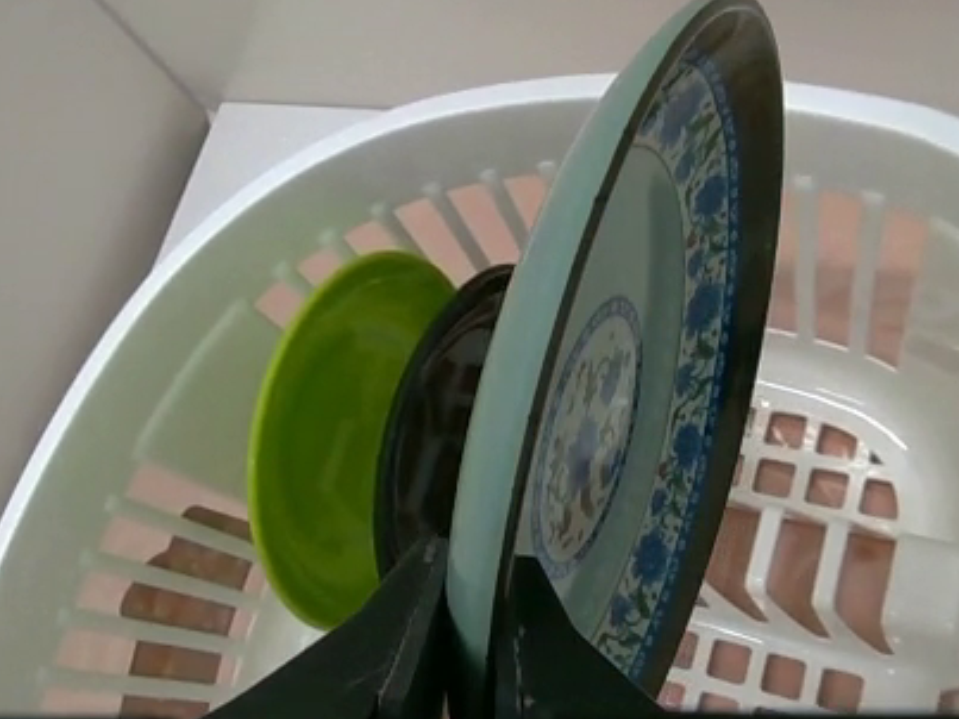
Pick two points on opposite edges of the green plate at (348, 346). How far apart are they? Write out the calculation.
Real size ≈ 13.0 cm
Opposite edges: (288, 604), (379, 254)
Apparent size = √((379 - 288)² + (604 - 254)²) = 362 px
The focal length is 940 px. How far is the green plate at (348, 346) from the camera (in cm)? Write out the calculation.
Distance from the camera = focal length × real size / apparent size = 940 × 13.0 / 362 = 33.8 cm
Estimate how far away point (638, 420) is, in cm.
20.6
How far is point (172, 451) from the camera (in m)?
0.360
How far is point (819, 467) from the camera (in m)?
0.390
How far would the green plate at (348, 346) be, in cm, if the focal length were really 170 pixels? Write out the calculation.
Distance from the camera = focal length × real size / apparent size = 170 × 13.0 / 362 = 6.1 cm
